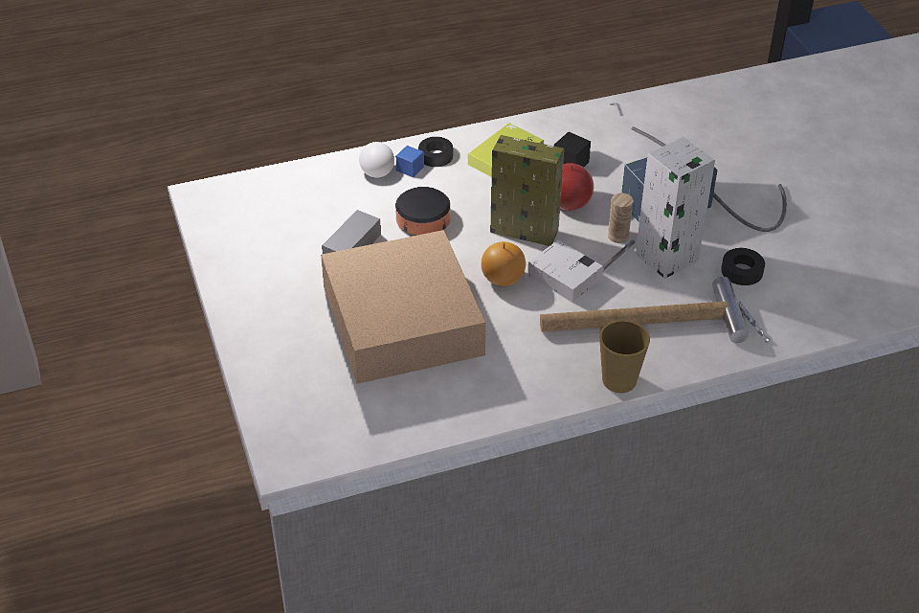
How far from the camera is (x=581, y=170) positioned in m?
2.16

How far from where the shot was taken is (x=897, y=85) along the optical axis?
2434 mm

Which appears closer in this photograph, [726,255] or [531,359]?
[531,359]

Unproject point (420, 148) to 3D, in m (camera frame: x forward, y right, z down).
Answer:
(2.273, -0.063, -0.256)

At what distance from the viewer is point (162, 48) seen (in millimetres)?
3950

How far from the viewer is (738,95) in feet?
7.92

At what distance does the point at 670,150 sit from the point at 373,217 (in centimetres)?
46.1

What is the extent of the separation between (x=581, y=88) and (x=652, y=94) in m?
1.42

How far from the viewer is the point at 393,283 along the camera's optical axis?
197.9cm

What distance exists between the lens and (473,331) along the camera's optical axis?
1.93 m

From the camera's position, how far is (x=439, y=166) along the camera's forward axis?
89.34 inches

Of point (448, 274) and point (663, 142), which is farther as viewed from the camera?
point (663, 142)

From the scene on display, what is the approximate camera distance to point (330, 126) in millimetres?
3693

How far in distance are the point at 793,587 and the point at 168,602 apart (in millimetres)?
1213

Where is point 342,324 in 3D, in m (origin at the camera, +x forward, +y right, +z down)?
(1.951, -0.163, 0.025)

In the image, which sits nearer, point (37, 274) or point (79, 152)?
point (37, 274)

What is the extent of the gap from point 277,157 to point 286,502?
217.2cm
